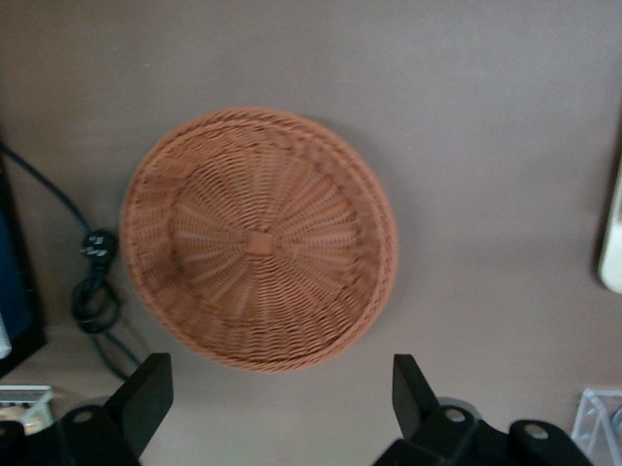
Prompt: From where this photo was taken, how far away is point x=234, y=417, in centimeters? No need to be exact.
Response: Maybe 55 cm.

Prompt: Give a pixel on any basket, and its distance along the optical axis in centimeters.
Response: x=258, y=238, 44 cm

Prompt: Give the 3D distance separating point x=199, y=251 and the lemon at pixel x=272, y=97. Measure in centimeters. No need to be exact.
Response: I can't see the lemon here.

